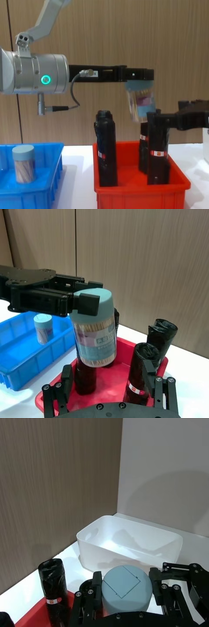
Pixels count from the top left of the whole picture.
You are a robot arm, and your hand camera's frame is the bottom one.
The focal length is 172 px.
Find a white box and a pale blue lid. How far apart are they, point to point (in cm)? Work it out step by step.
White box: at (127, 544), depth ≈ 65.9 cm
Pale blue lid: at (126, 589), depth ≈ 16.5 cm
Gap in the image plane ≈ 3.7 cm
Depth gap = 65.9 − 16.5 = 49.4 cm
Total distance = √(gap in the image plane² + depth gap²) = √(3.7² + 49.4²) = 49.5 cm
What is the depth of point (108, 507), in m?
0.856
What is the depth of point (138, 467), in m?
0.800
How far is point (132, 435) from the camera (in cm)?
76.0
